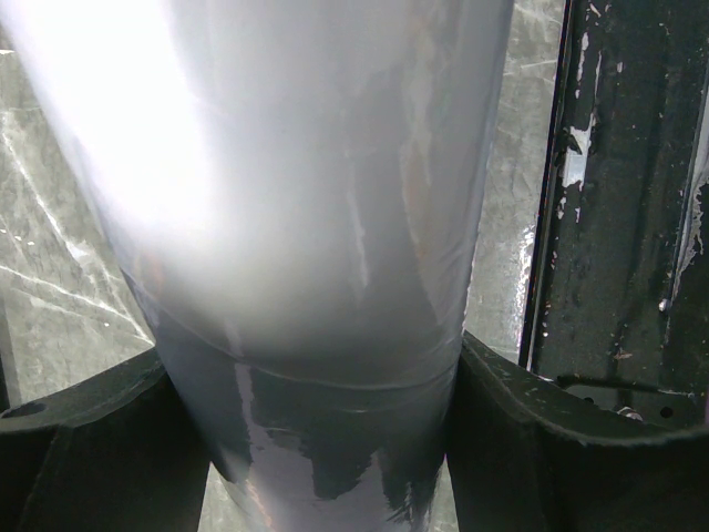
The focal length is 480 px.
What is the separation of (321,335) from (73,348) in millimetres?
284

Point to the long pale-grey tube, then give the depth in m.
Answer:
[273, 200], 0.057 m

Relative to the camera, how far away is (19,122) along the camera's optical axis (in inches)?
11.01

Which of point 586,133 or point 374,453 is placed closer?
point 374,453

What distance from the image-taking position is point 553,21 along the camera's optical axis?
0.242m

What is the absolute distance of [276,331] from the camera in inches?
2.68

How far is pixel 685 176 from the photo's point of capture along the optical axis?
240 mm

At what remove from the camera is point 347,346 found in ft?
0.233

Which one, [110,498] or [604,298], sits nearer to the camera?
[110,498]

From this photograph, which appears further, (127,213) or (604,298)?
(604,298)

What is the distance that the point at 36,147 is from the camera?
0.281 meters

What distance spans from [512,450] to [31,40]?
8.5 cm

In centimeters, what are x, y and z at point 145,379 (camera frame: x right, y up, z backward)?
(-4.0, -2.2, -9.2)

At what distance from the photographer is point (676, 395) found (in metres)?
0.251

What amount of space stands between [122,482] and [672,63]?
286 millimetres

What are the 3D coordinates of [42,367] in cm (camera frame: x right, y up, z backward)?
(-19.6, -6.4, -29.7)

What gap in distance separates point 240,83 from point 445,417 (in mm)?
83

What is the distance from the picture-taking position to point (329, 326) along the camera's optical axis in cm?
6.8
